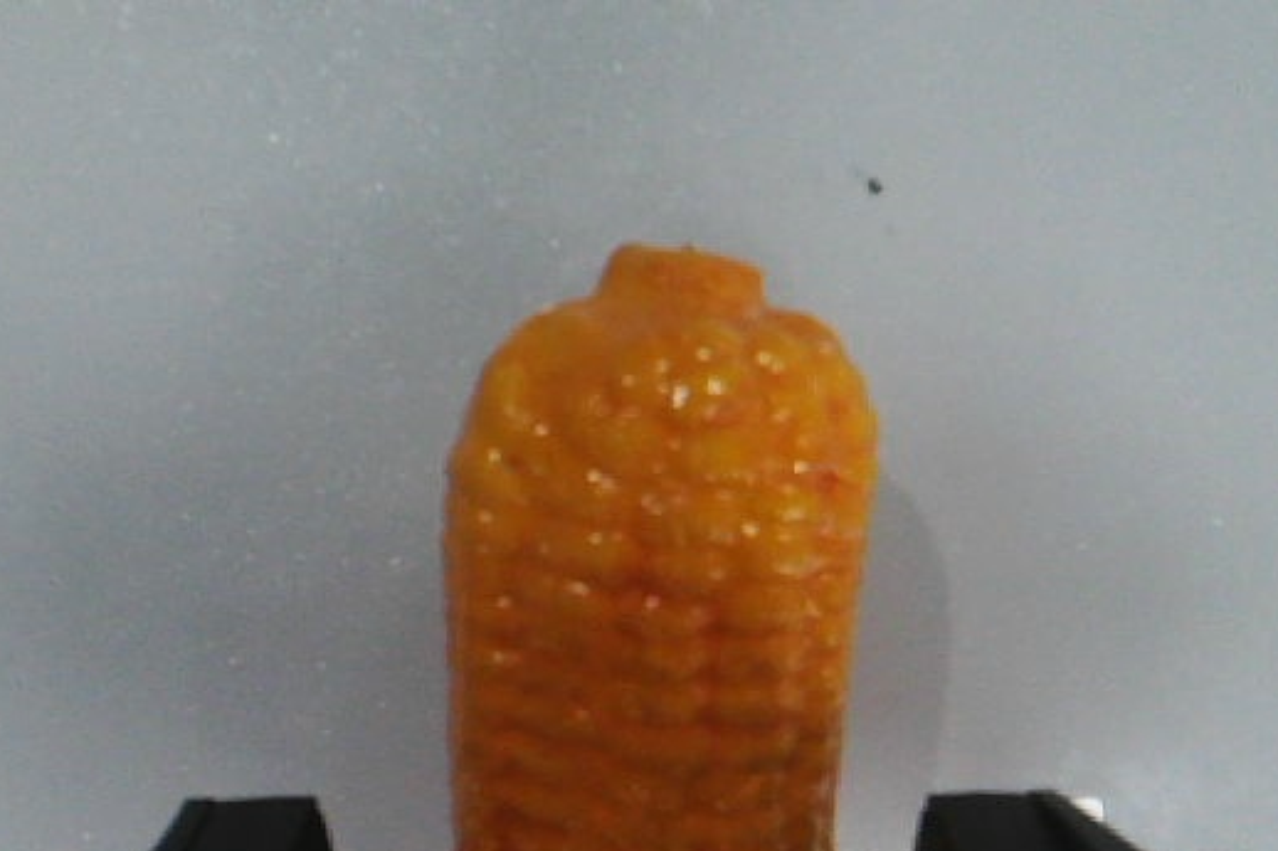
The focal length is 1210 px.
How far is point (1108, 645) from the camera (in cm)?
15.2
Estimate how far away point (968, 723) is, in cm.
15.4
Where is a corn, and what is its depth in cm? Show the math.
Location: (664, 457)
Edges: (452, 708), (839, 731)
Size in the image = √((839 - 452)² + (731 - 708)²) = 388 px
Actual size ≈ 3.9 cm
Depth = focal length × actual size / size in the image = 1210 × 3.9 / 388 = 12.2 cm
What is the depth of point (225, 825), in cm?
10.4
